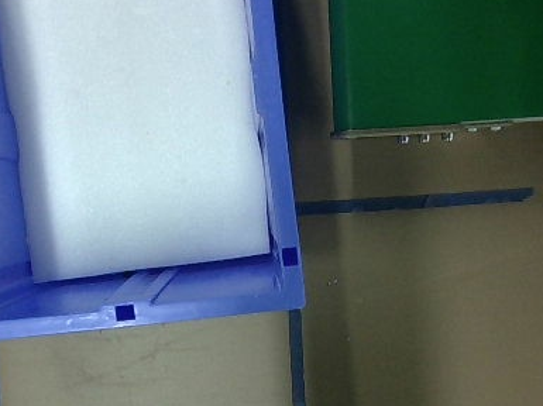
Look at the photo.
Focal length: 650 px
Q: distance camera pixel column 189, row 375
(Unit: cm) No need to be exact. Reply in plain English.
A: Along the camera's viewing axis, pixel column 189, row 375 is 50 cm out.
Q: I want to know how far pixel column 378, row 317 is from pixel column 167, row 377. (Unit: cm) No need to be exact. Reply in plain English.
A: The estimated distance from pixel column 167, row 377 to pixel column 378, row 317 is 17 cm.
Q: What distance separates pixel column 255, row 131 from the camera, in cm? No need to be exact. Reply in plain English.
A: The scene depth at pixel column 255, row 131 is 46 cm.
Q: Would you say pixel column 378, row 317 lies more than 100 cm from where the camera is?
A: No.
